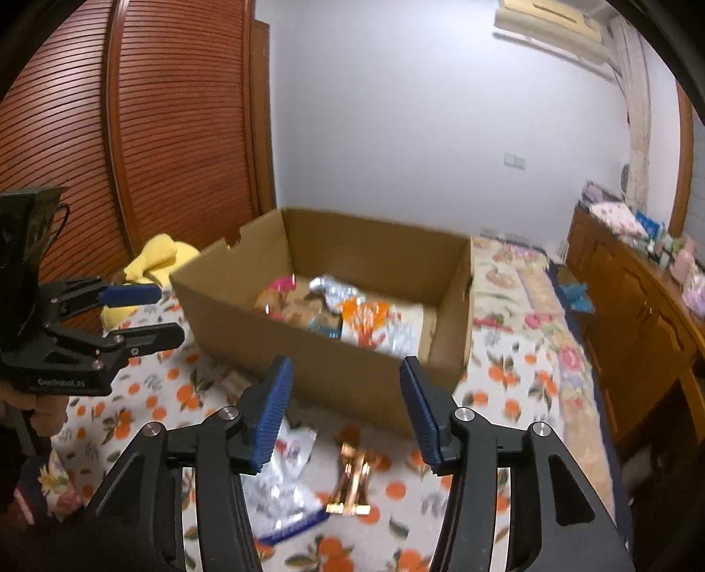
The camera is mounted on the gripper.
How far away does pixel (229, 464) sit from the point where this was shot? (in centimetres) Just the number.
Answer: 5.6
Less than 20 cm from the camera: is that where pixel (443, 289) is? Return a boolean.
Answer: false
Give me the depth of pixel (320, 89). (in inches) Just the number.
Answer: 66.3
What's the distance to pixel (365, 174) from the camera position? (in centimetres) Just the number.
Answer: 198.9
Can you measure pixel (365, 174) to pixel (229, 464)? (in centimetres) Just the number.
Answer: 216.8
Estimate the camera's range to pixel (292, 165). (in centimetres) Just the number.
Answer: 213.7
